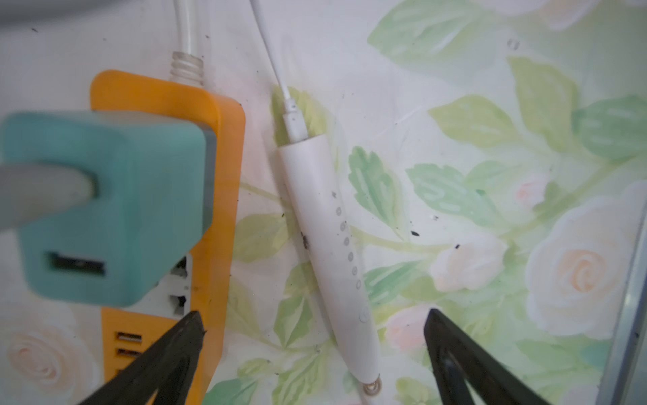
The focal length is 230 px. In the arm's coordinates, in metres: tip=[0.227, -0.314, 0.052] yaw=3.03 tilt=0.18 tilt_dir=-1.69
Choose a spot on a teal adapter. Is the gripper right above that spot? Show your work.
Teal adapter: at (99, 250)
Going straight down, the gripper lands at: (316, 281)
Offset right in the picture ≈ -0.049 m
Offset up in the picture ≈ 0.050 m
Picture right, in the arm's axes = (cos(yaw), sin(yaw)) = (cos(3.03), sin(3.03)) = (-0.994, 0.111)
Picture up, in the arm's axes = (-sin(yaw), cos(yaw)) = (-0.111, -0.994)
Move = offset right × picture right + offset up × picture up = -0.049 × (-0.994, 0.111) + 0.050 × (-0.111, -0.994) = (0.043, -0.055) m
Target = tip + move = (0.227, -0.314) + (0.043, -0.055) = (0.270, -0.369) m
Distance to move = √(0.043² + (-0.055)²) = 0.070 m
Lined up (within 0.02 m)? 0.070 ≥ 0.02, so no
